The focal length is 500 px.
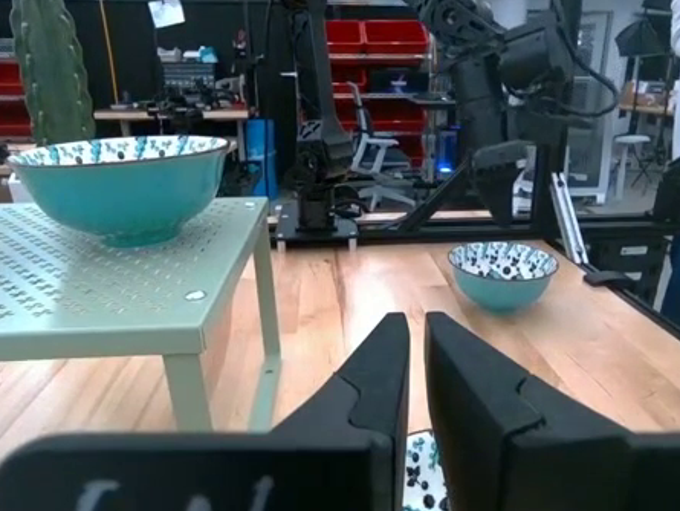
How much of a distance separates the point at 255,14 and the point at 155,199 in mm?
4860

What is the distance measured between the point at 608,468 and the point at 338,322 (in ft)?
1.625

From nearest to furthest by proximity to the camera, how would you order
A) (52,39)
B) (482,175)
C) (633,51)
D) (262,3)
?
(482,175) → (52,39) → (633,51) → (262,3)

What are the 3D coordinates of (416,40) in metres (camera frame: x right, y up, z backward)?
(0.692, 1.933, -4.392)

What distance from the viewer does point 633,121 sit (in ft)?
11.567

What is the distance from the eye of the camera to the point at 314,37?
676 millimetres

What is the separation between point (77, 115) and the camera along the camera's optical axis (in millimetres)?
621

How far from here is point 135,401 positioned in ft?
1.362

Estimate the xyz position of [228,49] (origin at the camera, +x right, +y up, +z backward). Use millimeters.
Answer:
(-1031, 1915, -4660)

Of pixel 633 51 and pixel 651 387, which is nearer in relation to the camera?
pixel 651 387

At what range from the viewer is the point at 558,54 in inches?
19.96

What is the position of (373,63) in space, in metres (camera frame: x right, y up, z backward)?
(0.307, 1.721, -4.411)

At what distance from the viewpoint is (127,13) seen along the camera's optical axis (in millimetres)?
4564

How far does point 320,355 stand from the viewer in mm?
470

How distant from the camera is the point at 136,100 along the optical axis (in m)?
4.709

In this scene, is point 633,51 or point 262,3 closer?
point 633,51

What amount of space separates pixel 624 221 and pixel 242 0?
4.619 meters

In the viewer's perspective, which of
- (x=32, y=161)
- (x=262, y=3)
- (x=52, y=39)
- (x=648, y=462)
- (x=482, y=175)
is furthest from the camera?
(x=262, y=3)

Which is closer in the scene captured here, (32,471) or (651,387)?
(32,471)

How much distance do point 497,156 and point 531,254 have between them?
5.27 inches

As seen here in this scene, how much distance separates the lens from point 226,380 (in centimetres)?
43.8

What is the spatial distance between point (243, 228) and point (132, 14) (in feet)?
16.706

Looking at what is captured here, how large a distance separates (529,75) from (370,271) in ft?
1.011
